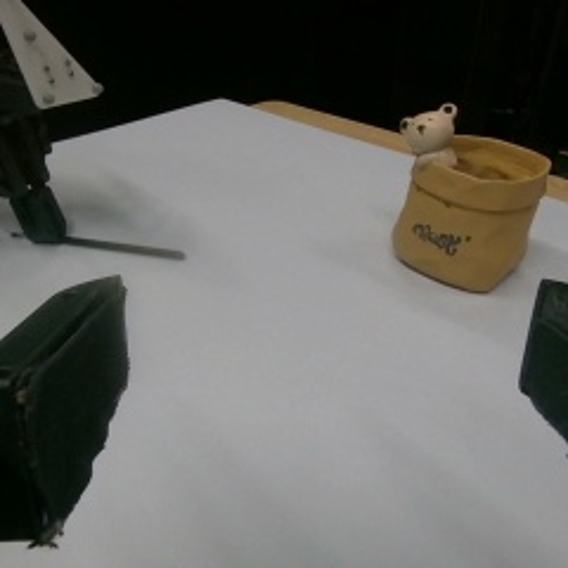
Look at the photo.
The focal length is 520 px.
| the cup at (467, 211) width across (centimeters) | 7.6 |
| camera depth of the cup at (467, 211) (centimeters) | 29.9 |
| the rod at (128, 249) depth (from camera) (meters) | 0.381 |
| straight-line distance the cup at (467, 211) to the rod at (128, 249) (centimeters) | 23.5 |
